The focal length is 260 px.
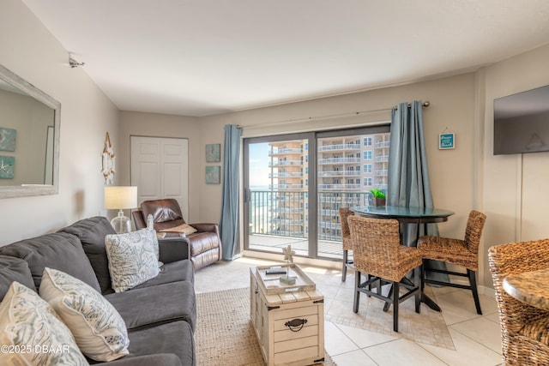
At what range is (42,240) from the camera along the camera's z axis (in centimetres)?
147

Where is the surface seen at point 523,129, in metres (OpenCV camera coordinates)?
(2.31, -0.50, 2.38)

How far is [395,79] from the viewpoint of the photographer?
10.0 feet

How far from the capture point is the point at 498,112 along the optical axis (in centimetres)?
257

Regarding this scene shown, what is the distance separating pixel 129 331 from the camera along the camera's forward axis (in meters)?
1.37

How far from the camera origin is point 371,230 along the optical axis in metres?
2.16

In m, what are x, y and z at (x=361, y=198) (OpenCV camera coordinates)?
(1.25, 0.22, 3.69)

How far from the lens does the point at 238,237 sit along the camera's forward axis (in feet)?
14.1

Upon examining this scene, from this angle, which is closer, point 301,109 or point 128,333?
point 128,333

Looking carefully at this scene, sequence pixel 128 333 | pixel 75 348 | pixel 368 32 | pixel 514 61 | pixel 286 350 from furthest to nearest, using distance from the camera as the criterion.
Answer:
pixel 514 61 > pixel 368 32 > pixel 286 350 > pixel 128 333 > pixel 75 348

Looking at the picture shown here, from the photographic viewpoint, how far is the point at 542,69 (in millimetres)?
2342

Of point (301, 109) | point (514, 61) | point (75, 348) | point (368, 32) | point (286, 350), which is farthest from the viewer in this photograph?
point (301, 109)

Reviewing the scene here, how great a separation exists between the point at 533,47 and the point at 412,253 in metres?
2.22

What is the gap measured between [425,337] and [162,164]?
14.1ft

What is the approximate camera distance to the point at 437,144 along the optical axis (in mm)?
3062

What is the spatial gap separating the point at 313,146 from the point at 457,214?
200 centimetres

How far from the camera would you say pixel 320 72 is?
2.85 meters

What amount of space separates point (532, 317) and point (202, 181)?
4381mm

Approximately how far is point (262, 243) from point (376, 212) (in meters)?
2.37

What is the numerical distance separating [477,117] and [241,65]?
2643mm

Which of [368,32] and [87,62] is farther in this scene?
[87,62]

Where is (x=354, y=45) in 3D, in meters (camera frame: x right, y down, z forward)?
(0.72, -1.23, 2.30)

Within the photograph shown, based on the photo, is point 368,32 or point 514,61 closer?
point 368,32
